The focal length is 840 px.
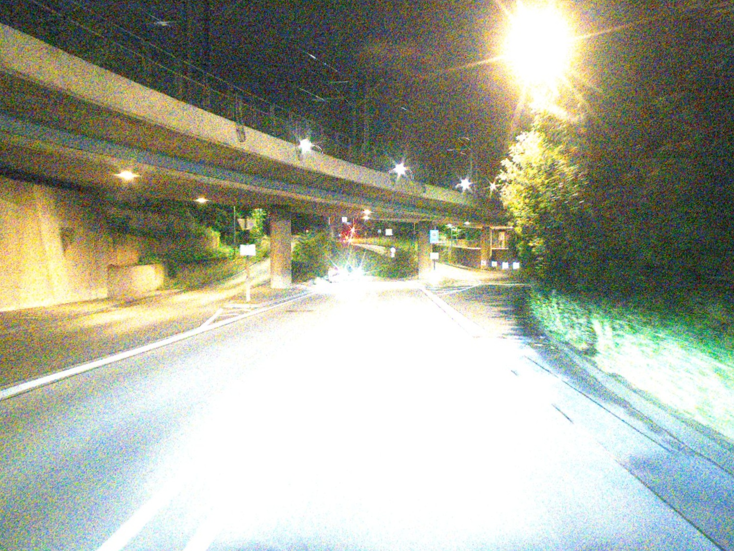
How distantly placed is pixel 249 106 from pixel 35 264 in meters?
10.2

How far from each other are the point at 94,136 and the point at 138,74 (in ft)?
7.80

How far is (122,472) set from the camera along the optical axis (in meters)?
6.58

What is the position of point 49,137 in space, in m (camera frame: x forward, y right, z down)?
(24.75, -9.06, -3.76)

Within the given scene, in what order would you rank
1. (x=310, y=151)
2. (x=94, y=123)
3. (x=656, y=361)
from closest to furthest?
(x=656, y=361) < (x=94, y=123) < (x=310, y=151)

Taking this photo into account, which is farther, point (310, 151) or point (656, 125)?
point (310, 151)

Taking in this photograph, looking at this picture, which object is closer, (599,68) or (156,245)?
(599,68)

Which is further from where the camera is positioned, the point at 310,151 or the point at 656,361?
the point at 310,151

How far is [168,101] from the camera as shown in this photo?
91.0 ft

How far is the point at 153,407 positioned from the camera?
31.7ft

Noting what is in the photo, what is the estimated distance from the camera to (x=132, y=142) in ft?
94.5

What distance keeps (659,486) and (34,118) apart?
2155 centimetres

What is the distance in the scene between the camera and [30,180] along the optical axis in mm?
35880

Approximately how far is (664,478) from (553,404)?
3.53 metres

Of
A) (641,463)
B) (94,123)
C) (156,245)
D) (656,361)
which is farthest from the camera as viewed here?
(156,245)

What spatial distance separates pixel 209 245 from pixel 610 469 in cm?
7382

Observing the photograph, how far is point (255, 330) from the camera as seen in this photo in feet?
71.3

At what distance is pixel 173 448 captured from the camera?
7.51 m

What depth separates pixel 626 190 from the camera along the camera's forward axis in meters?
11.8

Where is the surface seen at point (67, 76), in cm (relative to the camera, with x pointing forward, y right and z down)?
(2176, -754, -477)

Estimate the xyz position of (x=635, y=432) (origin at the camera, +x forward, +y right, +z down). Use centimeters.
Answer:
(808, 263, 146)

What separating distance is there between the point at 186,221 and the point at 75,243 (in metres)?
39.6

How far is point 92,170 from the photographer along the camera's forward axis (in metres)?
29.8
